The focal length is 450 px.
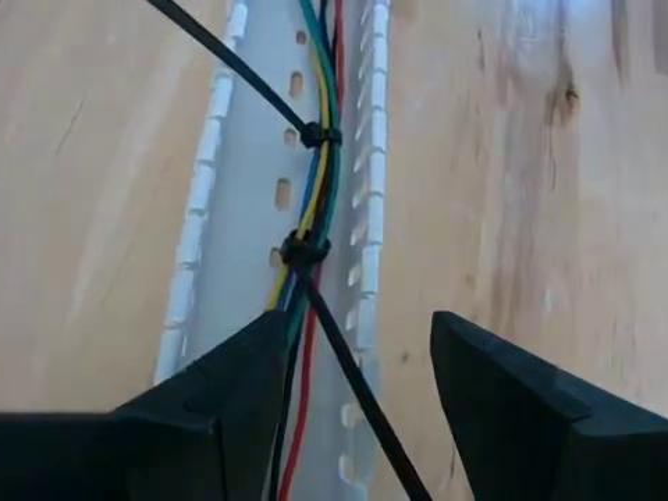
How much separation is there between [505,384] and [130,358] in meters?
0.127

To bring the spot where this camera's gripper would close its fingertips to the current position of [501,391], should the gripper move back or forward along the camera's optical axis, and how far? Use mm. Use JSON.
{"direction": "back", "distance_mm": 36}

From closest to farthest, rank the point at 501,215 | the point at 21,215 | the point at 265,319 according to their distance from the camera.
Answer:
the point at 265,319 < the point at 21,215 < the point at 501,215

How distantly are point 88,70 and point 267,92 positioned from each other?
0.249ft

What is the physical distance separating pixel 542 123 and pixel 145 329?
0.202m

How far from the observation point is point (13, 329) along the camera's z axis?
147 millimetres

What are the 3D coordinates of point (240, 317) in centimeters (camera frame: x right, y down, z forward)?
(-3.4, 2.4, 16.2)

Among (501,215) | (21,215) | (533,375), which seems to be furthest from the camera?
(501,215)

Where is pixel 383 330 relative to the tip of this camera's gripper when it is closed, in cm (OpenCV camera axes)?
(1.2, 1.1, 6.4)

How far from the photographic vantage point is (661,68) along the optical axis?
0.248 metres

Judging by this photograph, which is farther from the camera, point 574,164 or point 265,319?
point 574,164

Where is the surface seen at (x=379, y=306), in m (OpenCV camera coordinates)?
(0.017, 0.022, 0.176)

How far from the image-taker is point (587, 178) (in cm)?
21.9

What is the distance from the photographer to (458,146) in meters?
0.209

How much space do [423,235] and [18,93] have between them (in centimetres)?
17.3

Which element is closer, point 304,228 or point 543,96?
point 304,228

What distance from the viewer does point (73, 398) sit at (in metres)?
0.144

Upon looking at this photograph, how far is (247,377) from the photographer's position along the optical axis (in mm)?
70

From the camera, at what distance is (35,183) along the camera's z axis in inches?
6.45

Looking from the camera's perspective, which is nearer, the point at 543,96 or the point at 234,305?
the point at 234,305

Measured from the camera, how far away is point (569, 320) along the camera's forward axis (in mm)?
194

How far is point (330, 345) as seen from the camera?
16.2 centimetres

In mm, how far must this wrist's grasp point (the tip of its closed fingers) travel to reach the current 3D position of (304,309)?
56

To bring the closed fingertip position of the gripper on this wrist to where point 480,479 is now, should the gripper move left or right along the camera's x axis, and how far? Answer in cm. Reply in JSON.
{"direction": "right", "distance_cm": 2.0}

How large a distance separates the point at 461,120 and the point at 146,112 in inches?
5.55

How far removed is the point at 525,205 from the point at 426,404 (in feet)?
0.334

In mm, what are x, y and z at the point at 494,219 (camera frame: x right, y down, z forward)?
(71, -14, 202)
